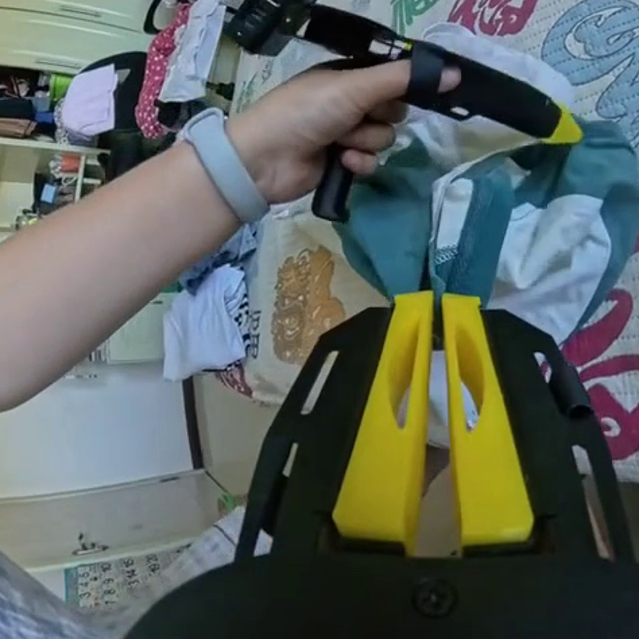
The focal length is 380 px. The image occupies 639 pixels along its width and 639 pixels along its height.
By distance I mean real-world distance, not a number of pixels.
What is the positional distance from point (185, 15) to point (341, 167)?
180.8 centimetres

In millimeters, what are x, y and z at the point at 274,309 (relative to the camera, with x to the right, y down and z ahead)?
(-76, -17, 647)

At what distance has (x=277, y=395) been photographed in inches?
27.94

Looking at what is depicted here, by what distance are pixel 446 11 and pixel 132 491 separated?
3.230 metres

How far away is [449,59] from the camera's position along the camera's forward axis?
169mm

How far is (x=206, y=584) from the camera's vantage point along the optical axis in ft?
0.174

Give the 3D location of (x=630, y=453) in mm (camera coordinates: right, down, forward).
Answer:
(217, 104, 202)

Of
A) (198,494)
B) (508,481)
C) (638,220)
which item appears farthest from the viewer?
(198,494)

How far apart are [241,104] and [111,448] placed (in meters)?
2.738

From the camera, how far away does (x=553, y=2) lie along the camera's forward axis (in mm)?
225

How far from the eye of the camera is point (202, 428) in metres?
3.062

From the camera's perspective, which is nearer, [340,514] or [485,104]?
[340,514]

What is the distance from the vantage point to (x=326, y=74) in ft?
0.611

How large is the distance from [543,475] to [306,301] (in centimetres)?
51.1

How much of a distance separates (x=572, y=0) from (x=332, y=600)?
415mm

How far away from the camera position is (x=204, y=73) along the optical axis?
4.259 feet

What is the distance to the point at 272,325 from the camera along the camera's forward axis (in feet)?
2.117

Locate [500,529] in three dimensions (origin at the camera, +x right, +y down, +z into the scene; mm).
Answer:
(28, 36, 54)

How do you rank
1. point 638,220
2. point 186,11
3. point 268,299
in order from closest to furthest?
1. point 638,220
2. point 268,299
3. point 186,11

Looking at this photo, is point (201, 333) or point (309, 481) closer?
point (309, 481)

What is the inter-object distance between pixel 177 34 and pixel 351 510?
76.07 inches

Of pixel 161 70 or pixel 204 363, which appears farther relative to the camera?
pixel 161 70

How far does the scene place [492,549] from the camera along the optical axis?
0.053 metres
